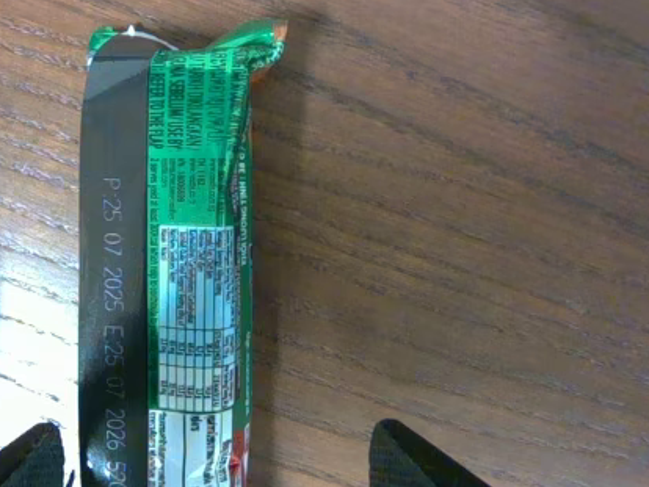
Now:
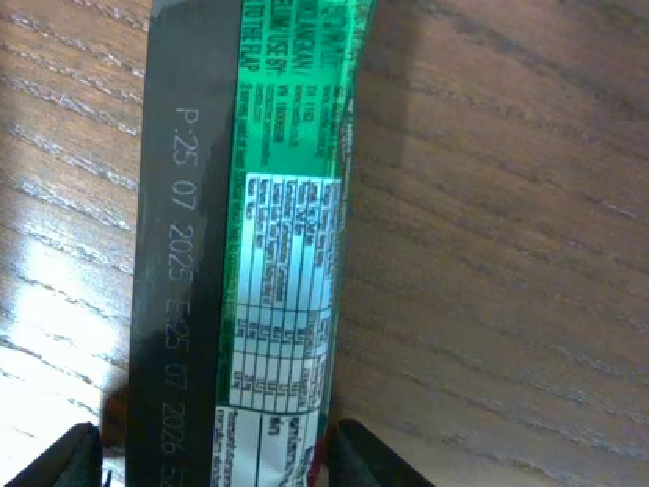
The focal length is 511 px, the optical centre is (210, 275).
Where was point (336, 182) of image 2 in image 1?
[227, 229]
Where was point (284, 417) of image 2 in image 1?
[202, 415]
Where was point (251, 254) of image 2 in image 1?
[167, 287]
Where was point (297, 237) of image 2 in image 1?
[199, 272]
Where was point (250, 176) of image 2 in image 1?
[161, 227]
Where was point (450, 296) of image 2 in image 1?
[349, 313]
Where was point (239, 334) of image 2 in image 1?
[162, 350]
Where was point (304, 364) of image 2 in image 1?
[214, 371]
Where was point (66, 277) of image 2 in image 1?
[34, 313]
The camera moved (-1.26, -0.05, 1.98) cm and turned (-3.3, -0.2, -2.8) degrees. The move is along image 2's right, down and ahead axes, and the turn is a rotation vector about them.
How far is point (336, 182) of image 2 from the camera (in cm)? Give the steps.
Match in image 1: (227, 229)
Lens distortion: small
With the camera's turn undone = (227, 229) rotated by (3.3, 0.2, 2.8) degrees = (232, 200)
Disparity in x = 232 - 336 = -104 px
Pixels from centre = 232 - 210 = 22 px
Depth = (focal length × move right - pixels from centre × move ahead) / disparity = (511 × (-1.26) - 22 × 1.98) / (-104) = (-643.86 - 43.56) / (-104) = -687.42 / (-104) = 6.6 cm
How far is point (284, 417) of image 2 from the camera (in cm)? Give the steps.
Match in image 1: (202, 415)
Lens distortion: small
With the camera's turn undone = (202, 415) rotated by (3.3, 0.2, 2.8) degrees = (198, 383)
Disparity in x = 198 - 284 = -86 px
Pixels from centre = 198 - 210 = -12 px
Depth = (focal length × move right - pixels from centre × move ahead) / disparity = (511 × (-1.26) - (-12) × 1.98) / (-86) = (-643.86 - (-23.76)) / (-86) = -620.1 / (-86) = 7.2 cm
